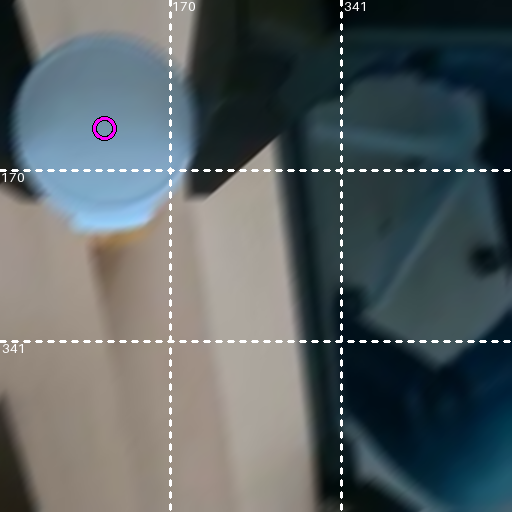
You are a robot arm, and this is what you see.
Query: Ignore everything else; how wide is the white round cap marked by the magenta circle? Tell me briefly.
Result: Around 1.0 inches, I'd say.
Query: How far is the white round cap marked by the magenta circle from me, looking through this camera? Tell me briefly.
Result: I'd estimate 3.2 inches.
